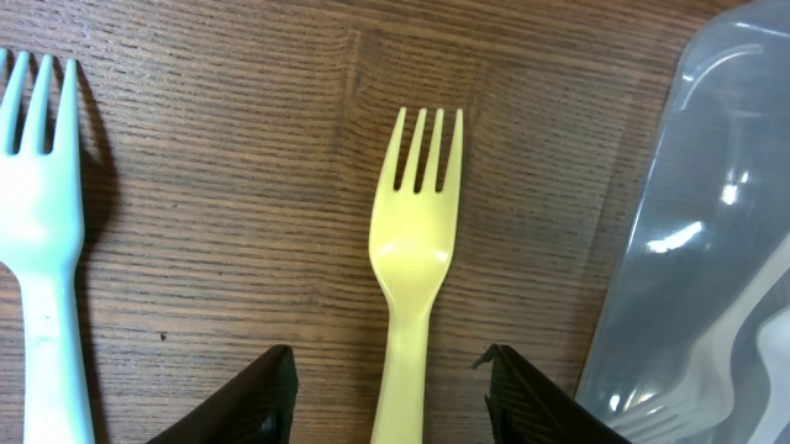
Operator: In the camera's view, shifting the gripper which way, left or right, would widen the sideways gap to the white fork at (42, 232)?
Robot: right
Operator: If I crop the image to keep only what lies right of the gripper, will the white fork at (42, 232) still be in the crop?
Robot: no
